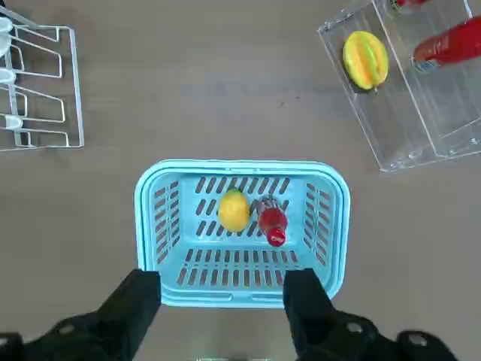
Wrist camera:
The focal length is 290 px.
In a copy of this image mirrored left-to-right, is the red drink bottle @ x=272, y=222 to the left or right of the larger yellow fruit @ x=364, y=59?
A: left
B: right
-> B
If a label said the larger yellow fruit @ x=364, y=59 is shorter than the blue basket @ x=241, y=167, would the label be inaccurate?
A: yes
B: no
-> B
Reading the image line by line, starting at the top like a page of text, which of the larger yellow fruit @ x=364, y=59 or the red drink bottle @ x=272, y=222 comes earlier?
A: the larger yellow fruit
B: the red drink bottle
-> A
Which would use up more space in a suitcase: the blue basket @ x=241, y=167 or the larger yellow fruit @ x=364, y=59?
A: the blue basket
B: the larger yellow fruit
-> A
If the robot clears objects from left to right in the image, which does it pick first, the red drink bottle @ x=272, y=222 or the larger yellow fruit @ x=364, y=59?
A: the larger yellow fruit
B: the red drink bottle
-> B
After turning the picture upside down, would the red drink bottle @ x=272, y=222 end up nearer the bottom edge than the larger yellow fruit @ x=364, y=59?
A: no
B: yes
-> A
